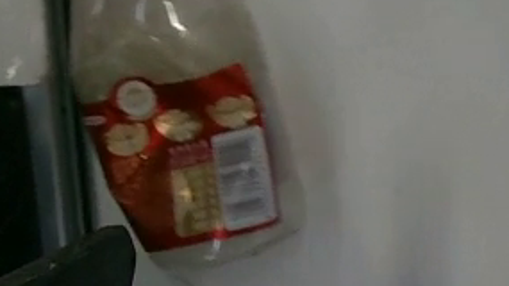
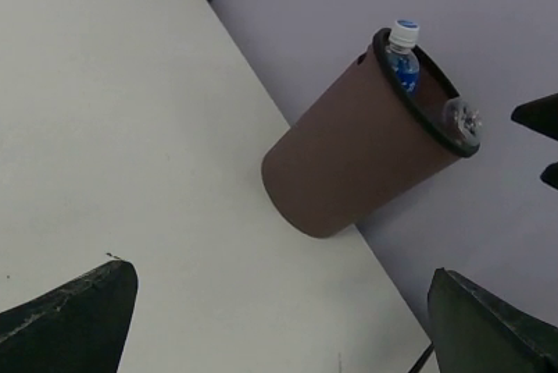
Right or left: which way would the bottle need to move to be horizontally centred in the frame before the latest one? Right.
